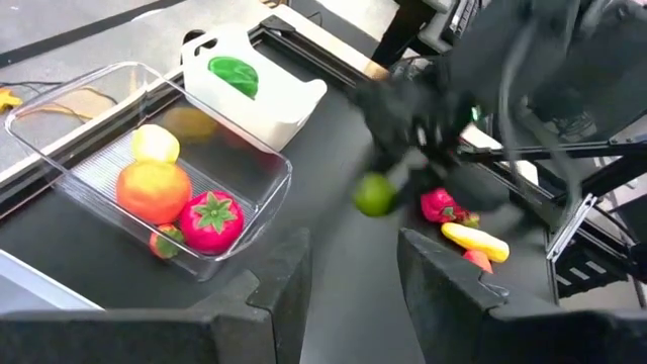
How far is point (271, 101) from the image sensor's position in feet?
1.77

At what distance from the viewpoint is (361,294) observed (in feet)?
1.44

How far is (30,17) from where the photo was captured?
1568 mm

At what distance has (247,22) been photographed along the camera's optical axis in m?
2.23

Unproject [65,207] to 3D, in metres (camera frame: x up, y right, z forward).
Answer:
(-0.025, -0.288, 0.357)

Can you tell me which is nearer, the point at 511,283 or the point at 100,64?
the point at 511,283

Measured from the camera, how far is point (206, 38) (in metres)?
0.50

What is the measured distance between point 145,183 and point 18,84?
1.53 metres

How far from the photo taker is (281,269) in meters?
0.07

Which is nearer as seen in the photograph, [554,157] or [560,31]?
[560,31]

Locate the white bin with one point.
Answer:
[258, 91]

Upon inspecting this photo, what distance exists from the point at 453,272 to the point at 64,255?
0.40 m

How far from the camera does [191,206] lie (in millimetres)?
352

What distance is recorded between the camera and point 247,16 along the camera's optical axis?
7.494 feet

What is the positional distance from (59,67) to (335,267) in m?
1.72

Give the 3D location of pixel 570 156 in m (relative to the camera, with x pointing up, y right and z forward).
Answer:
(0.055, 0.459, 0.609)

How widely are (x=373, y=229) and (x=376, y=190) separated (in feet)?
0.60

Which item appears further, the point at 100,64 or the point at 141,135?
the point at 100,64
